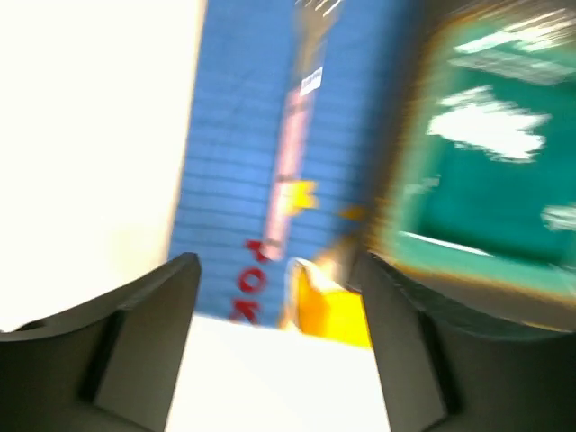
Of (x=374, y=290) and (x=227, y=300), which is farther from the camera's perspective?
(x=227, y=300)

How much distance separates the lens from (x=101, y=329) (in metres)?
0.075

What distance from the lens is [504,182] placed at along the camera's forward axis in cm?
23.8

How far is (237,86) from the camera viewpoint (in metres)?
0.226

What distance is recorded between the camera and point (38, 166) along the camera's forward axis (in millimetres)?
247

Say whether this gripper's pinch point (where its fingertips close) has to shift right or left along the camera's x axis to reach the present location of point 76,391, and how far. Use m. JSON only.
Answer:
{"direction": "left", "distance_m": 0.035}

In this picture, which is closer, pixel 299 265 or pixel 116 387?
pixel 116 387

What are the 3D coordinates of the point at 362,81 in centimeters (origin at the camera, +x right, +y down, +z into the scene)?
(4.7, -9.2, 23.0)

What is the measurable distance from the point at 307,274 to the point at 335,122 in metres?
0.108

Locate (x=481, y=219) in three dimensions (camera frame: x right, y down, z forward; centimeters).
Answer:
(13.2, -0.1, 24.3)

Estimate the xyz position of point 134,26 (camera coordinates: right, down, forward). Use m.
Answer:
(-0.102, -0.128, 0.229)

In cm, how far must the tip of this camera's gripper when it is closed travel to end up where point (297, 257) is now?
10.7

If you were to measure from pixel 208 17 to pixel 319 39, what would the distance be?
70 millimetres

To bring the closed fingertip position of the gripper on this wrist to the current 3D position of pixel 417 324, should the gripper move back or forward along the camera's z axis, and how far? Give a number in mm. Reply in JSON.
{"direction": "back", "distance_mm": 66}

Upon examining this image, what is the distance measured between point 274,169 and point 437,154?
0.110 metres

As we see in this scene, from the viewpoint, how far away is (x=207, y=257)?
9.84 inches

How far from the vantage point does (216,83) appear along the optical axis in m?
0.225

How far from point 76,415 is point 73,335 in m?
0.018

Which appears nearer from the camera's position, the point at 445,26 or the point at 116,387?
the point at 116,387

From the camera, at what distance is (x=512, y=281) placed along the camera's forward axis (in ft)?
0.812

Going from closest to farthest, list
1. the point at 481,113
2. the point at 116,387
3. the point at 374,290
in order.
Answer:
the point at 116,387
the point at 374,290
the point at 481,113

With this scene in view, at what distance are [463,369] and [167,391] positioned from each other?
0.303 feet

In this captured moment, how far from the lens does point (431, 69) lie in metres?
0.218

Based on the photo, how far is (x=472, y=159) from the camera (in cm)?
23.6

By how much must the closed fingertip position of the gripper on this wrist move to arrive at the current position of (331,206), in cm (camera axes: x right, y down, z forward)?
(3.5, -2.7, 10.0)

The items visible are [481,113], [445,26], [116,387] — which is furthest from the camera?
[481,113]
